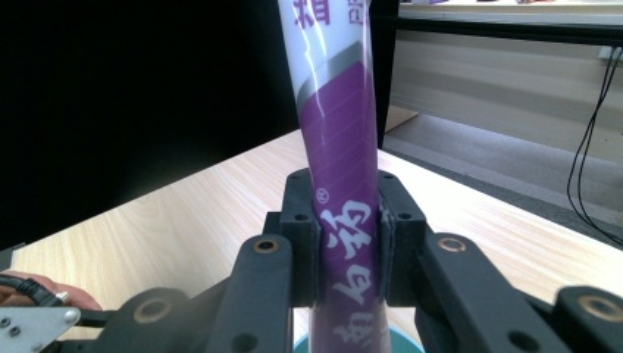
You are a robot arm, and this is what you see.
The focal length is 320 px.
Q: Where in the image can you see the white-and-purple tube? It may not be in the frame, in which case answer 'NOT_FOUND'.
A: 340,155
